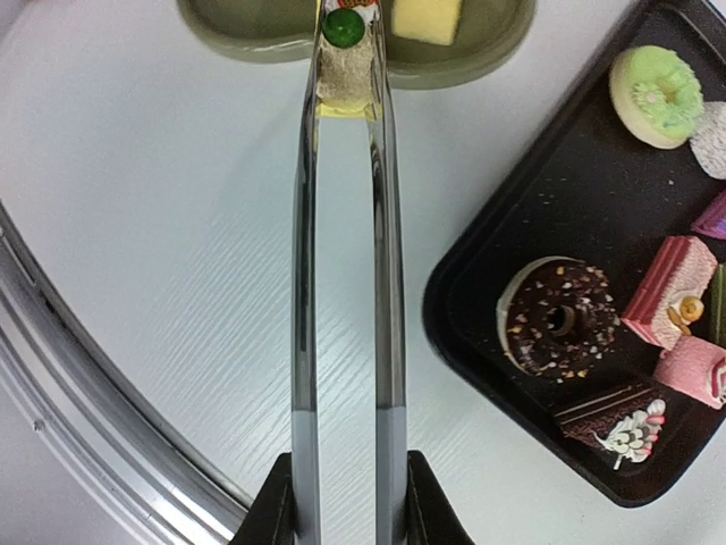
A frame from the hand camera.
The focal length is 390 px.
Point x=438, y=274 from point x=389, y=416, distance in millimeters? 121
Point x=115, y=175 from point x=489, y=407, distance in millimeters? 294
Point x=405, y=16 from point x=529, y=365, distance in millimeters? 200
